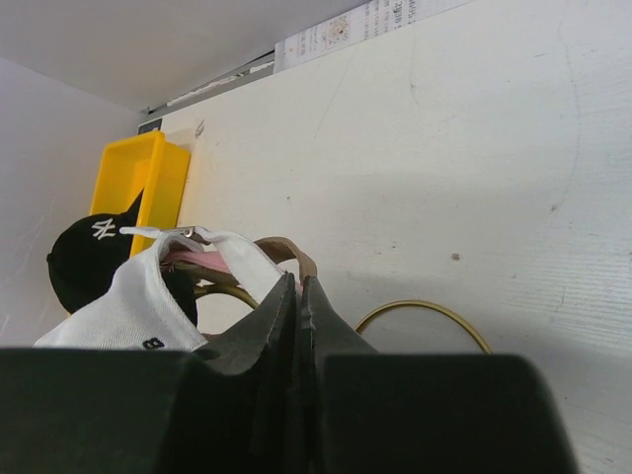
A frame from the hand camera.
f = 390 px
Is the spot at (269, 75) at less than 0.7 m from the camera?

yes

Is it the case that the white cap at (128, 307) is closer to the camera than the black cap at (84, 257)?

yes

How far from the camera would you say the spot at (460, 108) is? Report lengths in meters.

Estimated at 0.312 m.

From where this photo was taken, how far away is the spot at (341, 335)? Report lengths in meters.

About 0.089 m from the camera.

Could you estimate how far the spot at (352, 118) is from the camera? Report lengths in meters.

0.393 m, roughly.

